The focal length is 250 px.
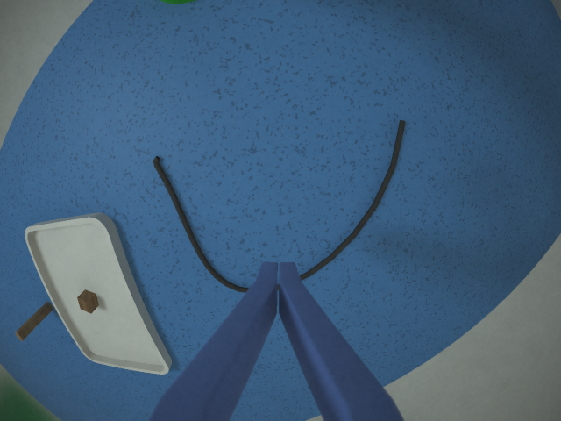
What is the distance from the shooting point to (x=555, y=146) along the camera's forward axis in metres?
0.212

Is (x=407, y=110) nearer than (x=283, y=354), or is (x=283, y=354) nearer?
(x=407, y=110)

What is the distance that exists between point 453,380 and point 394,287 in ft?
8.392

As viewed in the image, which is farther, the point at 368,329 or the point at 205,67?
the point at 368,329

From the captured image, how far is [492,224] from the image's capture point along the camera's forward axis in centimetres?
24.4

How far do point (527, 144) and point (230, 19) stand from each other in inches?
15.11

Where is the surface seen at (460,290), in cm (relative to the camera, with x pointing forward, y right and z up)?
(27.2, 24.6, -10.9)

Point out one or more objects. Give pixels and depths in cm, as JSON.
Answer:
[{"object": "block", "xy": [88, 301], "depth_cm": 23.9}, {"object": "tray", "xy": [95, 272], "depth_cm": 24.8}, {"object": "cylinder", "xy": [33, 321], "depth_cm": 22.4}]

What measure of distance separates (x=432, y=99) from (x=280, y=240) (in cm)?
20.8

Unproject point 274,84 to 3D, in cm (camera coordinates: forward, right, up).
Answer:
(19.9, -0.5, 10.8)

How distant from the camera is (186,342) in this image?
0.927 feet

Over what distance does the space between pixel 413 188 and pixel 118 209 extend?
0.996 feet

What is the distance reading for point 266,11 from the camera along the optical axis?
0.582 feet

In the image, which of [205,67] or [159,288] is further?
[159,288]

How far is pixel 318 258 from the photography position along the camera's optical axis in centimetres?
24.8

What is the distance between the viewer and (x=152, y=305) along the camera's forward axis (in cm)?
26.4

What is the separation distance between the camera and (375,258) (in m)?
0.250

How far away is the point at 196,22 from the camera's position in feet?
0.583
